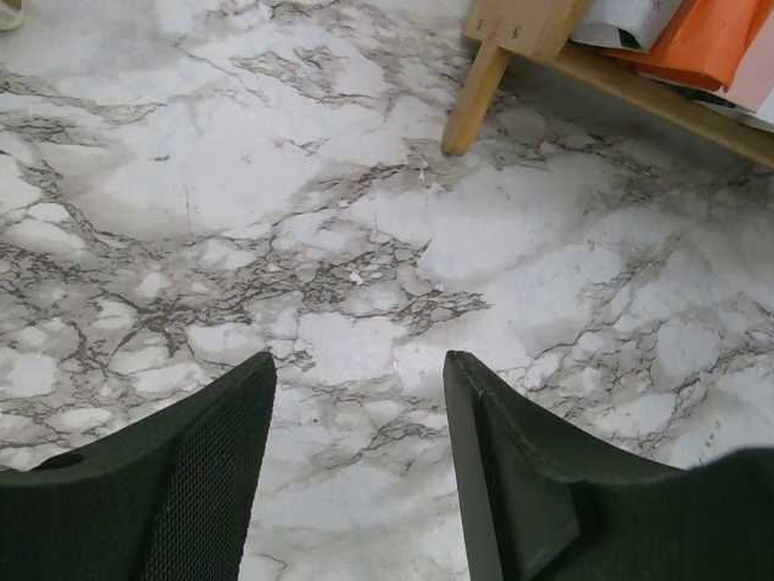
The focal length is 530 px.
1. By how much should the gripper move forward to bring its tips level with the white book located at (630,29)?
about 0.15 meters
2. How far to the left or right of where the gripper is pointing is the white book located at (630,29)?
right 0.12 meters
